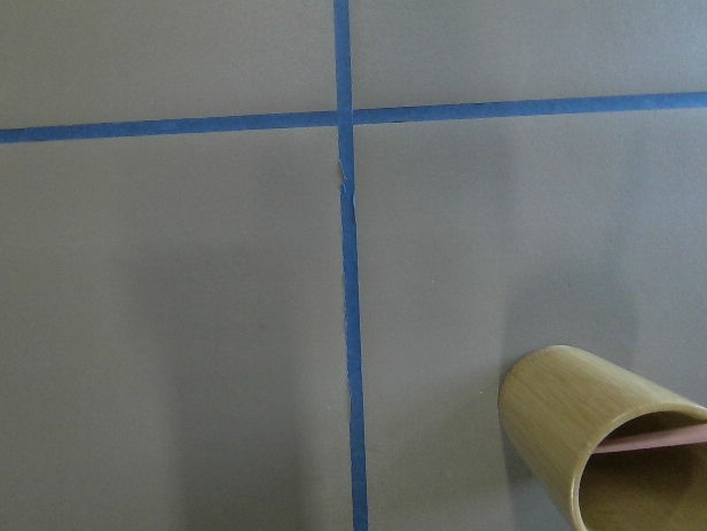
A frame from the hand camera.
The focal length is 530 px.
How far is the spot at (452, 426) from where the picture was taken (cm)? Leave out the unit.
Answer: 35.9
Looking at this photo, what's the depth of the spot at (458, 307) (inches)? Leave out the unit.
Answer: 14.1
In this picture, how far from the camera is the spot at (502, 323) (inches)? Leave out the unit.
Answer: 14.0
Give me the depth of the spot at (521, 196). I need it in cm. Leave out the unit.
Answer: 35.4
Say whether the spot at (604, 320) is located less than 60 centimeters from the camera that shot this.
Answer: Yes.
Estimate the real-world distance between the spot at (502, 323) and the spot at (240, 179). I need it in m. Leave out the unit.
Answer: 0.202
